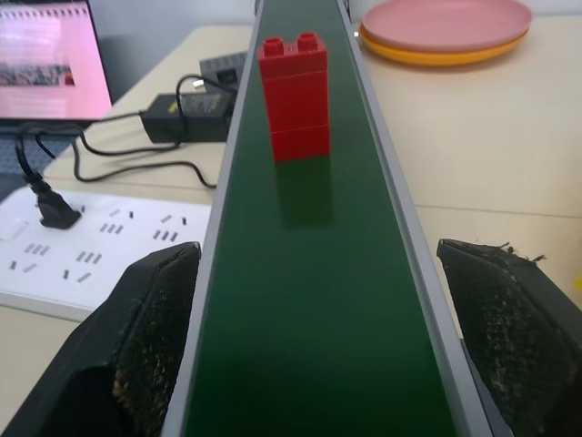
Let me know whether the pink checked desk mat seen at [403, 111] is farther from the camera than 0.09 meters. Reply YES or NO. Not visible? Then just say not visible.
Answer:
not visible
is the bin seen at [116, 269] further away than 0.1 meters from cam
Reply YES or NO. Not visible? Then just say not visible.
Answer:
not visible
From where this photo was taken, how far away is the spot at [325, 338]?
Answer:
Maybe 0.118 meters.
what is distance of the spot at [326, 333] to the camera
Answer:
Its depth is about 0.119 meters.
